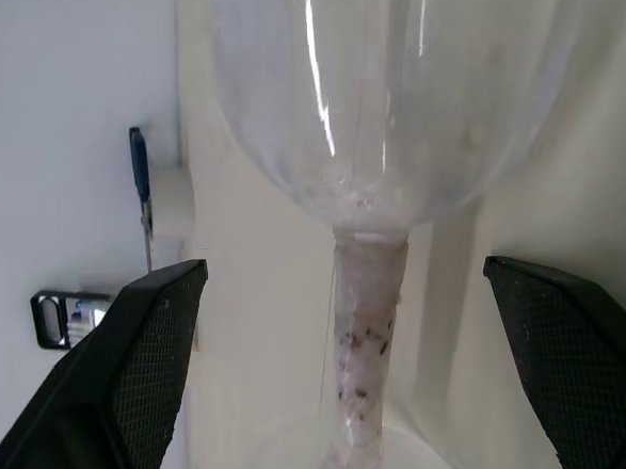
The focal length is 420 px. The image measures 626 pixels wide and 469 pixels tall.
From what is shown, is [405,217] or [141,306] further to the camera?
[405,217]

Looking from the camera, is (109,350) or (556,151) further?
(556,151)

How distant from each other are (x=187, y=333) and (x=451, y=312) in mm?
74

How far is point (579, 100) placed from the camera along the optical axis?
8.0cm

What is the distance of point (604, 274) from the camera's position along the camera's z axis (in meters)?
0.089

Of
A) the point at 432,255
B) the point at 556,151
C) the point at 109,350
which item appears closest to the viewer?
the point at 109,350

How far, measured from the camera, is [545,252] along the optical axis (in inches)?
3.67

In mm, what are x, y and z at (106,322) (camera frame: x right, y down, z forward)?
(-33, 14, 65)

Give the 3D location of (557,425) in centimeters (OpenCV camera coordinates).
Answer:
(4.3, 3.4, 7.5)

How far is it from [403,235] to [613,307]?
0.041 meters

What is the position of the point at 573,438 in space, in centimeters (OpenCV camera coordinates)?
(4.4, 3.4, 7.1)

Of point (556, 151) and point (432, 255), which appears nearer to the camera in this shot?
point (556, 151)

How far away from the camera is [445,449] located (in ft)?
0.420

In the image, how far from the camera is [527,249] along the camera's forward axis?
0.098m

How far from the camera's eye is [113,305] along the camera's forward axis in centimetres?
7.0

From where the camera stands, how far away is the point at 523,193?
0.091m

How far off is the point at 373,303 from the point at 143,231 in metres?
0.527

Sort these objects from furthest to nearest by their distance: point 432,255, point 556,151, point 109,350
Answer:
1. point 432,255
2. point 556,151
3. point 109,350

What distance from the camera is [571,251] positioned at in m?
0.089

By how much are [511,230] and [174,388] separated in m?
0.079

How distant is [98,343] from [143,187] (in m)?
0.462

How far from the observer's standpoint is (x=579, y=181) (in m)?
0.084
